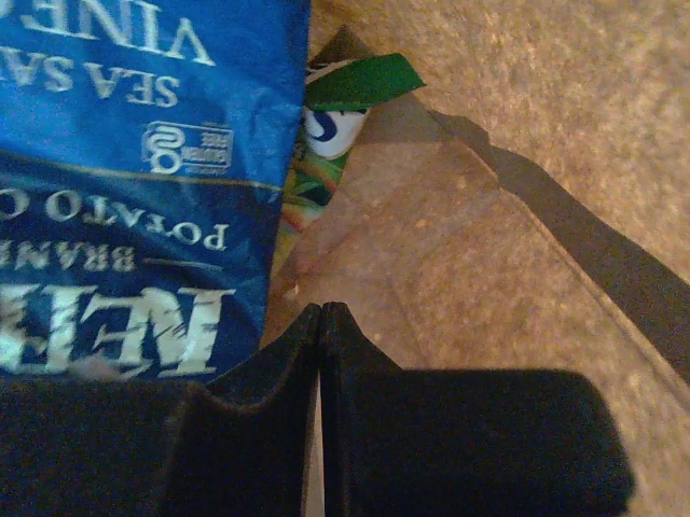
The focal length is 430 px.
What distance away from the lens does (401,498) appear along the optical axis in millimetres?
29

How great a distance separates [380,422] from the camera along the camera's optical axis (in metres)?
0.032

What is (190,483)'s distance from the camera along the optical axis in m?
0.029

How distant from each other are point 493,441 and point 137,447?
0.085 feet

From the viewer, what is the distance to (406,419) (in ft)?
0.105

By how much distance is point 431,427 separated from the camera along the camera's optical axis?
32 millimetres

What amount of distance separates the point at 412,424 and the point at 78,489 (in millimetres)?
24

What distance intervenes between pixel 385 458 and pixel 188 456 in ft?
0.047

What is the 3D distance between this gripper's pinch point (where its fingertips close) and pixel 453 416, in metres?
0.118

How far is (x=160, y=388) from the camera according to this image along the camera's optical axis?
3.4 centimetres

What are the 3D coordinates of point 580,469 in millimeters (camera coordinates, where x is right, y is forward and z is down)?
(17, 30, 15)

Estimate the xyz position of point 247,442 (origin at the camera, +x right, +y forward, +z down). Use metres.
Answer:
(-0.009, 0.040, 0.017)

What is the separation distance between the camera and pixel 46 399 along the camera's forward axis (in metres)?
0.032

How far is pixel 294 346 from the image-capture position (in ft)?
0.321

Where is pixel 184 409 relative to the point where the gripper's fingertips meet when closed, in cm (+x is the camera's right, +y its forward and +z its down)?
(-0.4, -11.7, -0.6)

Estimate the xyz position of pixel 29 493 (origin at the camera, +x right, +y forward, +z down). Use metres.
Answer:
(-0.021, 0.028, 0.016)

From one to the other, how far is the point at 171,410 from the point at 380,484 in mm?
16

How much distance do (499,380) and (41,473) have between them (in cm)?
3.4

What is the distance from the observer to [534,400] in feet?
0.109
